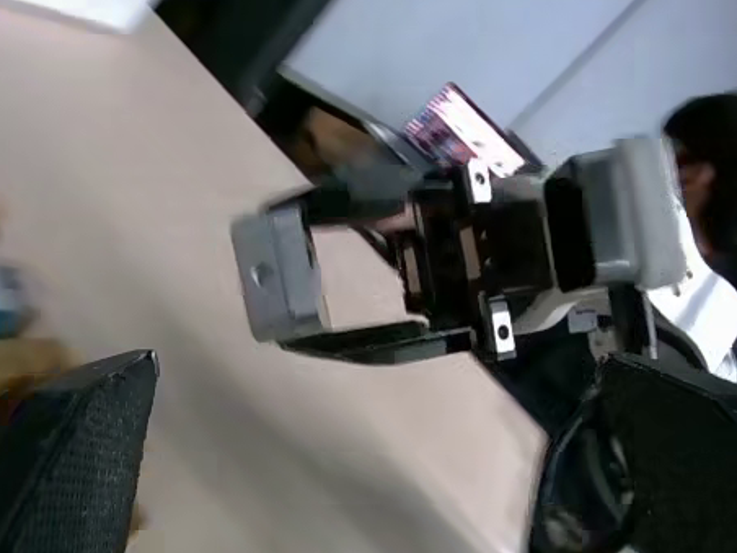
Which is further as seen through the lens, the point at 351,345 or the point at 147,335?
the point at 147,335

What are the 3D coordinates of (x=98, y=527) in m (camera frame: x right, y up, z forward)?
(-0.034, -0.031, 0.075)

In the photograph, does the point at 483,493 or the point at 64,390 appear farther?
the point at 483,493

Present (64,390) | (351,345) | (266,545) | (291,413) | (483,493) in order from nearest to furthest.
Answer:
1. (64,390)
2. (351,345)
3. (266,545)
4. (291,413)
5. (483,493)

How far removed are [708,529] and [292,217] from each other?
14.9 cm

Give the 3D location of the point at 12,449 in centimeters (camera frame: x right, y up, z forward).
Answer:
(-3.8, -1.8, 6.4)

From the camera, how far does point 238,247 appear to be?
20.7 centimetres

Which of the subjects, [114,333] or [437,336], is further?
[114,333]

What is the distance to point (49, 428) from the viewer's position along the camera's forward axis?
6.7cm

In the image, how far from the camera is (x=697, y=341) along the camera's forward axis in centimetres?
29.1

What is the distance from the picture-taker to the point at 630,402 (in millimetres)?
96

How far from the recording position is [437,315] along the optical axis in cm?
24.5

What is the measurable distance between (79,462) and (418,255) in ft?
0.61

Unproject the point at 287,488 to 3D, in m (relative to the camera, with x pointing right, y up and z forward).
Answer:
(-0.043, -0.114, 0.335)

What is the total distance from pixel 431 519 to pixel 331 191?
11.24 inches

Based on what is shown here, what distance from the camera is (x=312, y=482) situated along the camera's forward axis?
1.166 feet

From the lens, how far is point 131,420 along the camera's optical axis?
9.0 centimetres

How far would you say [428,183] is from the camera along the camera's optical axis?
0.792 ft

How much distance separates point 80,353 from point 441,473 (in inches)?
11.33

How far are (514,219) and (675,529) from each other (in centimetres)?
15.9

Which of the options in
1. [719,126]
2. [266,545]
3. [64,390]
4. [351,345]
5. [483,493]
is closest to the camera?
[64,390]

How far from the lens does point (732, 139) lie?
996 mm
